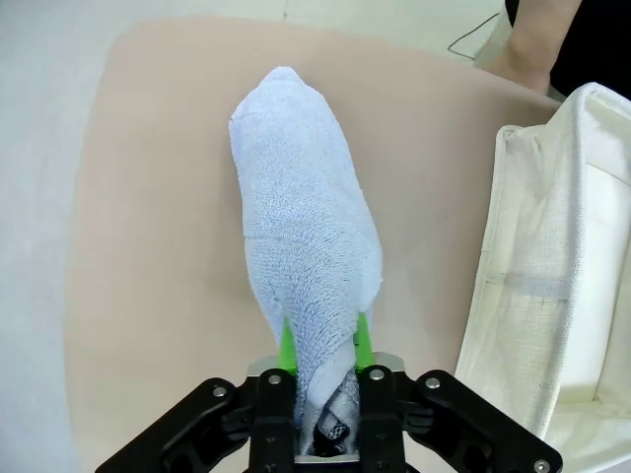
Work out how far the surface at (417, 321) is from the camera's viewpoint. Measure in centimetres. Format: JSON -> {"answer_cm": 29.6}
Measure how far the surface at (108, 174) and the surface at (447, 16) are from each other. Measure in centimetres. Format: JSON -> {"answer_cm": 137.4}
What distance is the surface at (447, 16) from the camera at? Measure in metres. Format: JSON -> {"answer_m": 1.132}
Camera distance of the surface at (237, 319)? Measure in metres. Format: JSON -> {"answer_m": 0.294}
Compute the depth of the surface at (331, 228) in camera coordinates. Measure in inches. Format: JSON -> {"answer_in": 6.2}
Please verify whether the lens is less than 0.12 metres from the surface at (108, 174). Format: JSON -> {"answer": false}
